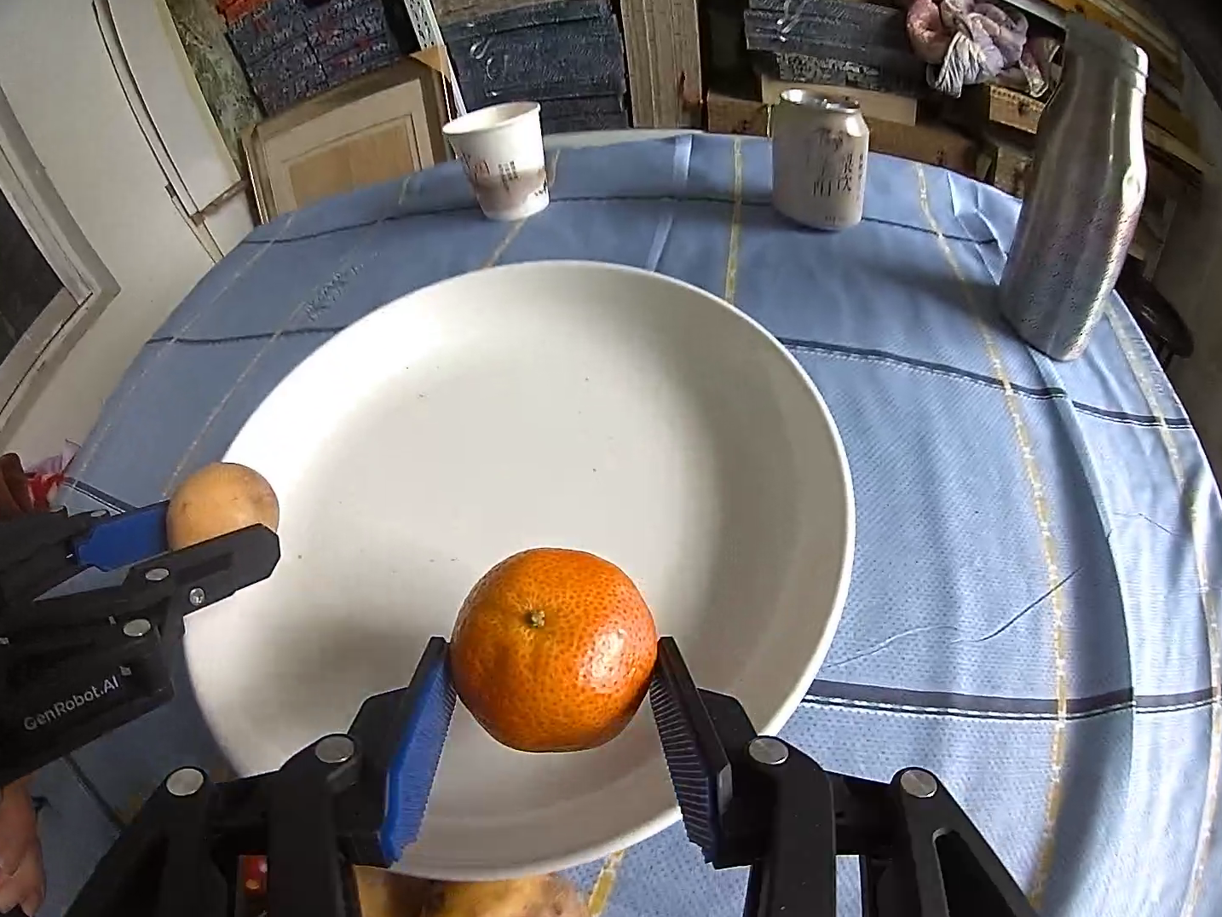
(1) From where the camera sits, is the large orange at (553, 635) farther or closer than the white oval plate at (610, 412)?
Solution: Closer.
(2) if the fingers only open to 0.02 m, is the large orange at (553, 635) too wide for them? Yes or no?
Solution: Yes.
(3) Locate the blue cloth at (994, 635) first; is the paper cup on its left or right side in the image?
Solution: Left.
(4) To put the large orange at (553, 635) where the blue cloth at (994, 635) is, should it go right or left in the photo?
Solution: Right.
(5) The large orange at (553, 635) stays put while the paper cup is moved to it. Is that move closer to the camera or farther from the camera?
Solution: Closer.
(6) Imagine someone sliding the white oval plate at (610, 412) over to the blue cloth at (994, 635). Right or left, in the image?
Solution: Right.
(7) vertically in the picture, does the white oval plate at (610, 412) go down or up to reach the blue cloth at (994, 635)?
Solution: Down.
